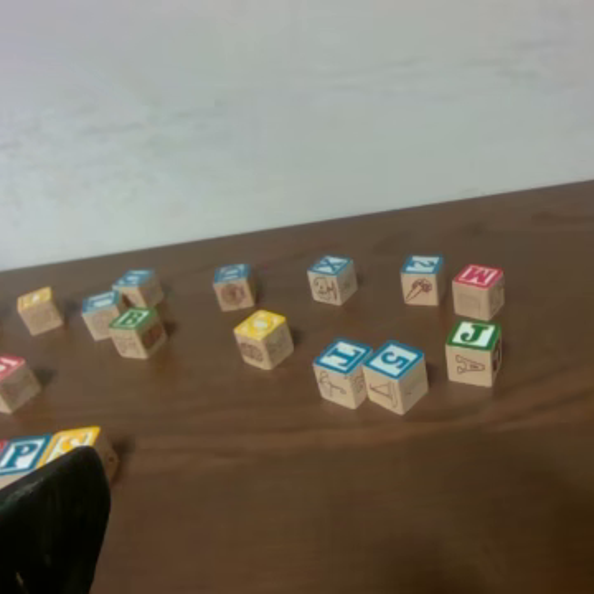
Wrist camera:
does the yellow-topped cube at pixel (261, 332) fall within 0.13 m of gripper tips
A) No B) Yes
A

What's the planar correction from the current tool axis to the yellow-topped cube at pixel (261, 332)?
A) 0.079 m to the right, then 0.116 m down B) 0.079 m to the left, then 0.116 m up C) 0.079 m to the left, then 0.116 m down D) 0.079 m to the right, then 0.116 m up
C

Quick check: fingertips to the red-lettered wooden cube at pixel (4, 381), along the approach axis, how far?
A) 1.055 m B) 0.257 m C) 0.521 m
B

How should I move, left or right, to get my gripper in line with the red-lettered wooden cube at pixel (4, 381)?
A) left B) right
A

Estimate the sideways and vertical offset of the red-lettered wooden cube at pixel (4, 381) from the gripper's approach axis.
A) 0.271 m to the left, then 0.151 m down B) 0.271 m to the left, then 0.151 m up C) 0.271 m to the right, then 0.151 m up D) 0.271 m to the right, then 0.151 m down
A

